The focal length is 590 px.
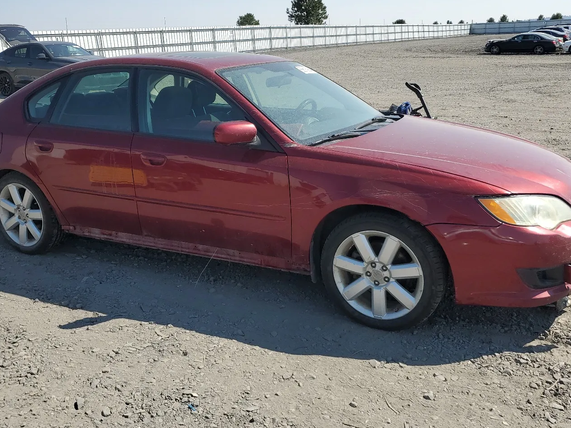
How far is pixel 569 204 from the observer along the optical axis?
11.7 feet

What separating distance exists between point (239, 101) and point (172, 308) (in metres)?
1.49

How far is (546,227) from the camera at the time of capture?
3.36 meters

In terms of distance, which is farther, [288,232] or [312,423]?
[288,232]

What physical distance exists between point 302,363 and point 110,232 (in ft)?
6.83

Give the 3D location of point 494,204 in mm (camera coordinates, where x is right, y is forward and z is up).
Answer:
(1160, 3336, 56)

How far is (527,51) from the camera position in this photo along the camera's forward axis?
115ft

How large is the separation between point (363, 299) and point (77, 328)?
1855 millimetres

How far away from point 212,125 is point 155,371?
5.58 ft

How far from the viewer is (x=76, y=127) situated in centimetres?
462

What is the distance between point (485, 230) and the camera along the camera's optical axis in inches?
131

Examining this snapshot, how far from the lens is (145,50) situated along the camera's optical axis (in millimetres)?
31181

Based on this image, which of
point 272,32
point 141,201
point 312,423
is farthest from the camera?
point 272,32

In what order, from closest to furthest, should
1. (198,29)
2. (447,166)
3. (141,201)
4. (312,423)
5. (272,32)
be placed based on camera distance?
(312,423), (447,166), (141,201), (198,29), (272,32)

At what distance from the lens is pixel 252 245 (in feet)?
13.3

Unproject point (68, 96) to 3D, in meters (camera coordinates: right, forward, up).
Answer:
(-1.76, 4.73, 0.95)

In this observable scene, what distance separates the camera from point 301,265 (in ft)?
13.0

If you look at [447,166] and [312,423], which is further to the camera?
[447,166]

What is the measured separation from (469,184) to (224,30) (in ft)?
120

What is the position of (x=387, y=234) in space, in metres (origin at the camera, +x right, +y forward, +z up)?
(0.61, 3.54, -0.12)

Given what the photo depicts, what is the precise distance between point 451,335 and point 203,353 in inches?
59.4

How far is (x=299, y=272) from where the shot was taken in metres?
4.00

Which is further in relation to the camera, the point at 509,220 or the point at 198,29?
the point at 198,29
